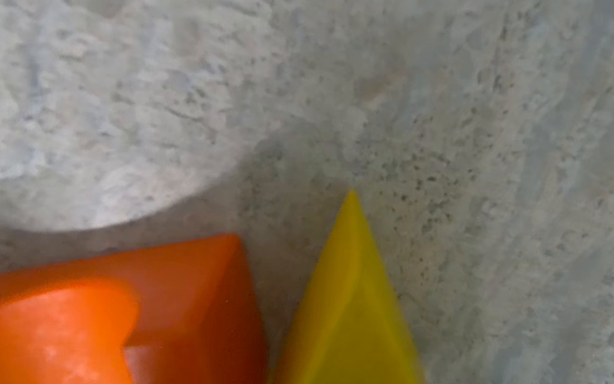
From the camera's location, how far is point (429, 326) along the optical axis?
0.091m

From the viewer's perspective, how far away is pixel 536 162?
3.09 inches

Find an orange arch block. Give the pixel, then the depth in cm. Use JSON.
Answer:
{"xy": [7, 360], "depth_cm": 7.3}

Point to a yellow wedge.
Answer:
(348,379)

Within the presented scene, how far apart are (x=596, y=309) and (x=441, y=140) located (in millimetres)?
53

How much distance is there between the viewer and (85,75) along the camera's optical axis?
0.076 meters

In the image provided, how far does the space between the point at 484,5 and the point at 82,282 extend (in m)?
0.082

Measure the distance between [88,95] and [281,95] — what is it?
3.4cm

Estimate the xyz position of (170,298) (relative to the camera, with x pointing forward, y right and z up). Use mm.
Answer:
(66, -20, -15)

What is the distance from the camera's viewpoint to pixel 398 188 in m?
0.081

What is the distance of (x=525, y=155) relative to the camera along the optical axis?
3.07 inches

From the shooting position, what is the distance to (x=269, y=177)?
0.081m

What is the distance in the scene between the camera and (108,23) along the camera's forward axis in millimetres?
74

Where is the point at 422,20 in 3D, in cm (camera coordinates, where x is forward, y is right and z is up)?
(7.1, 2.1, 2.8)

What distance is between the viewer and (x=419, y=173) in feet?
0.262

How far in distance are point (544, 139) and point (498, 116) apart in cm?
1.1
